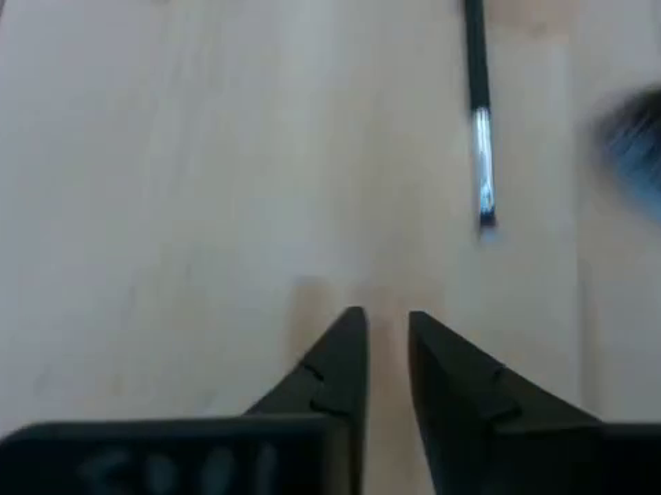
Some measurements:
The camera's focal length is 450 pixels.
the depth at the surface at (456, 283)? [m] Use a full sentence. The photo places the surface at (456, 283) at a depth of 0.124m.
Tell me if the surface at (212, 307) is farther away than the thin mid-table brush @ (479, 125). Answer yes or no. No.
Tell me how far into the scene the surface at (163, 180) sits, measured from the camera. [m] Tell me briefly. The surface at (163, 180) is at a depth of 0.117m.
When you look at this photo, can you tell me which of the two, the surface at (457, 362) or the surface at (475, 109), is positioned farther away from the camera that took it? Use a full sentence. Between the surface at (475, 109) and the surface at (457, 362), the one that lies farther from the camera is the surface at (475, 109).
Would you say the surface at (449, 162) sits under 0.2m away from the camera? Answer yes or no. Yes.
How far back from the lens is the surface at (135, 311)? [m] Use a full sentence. The distance between the lens and the surface at (135, 311) is 0.109m.
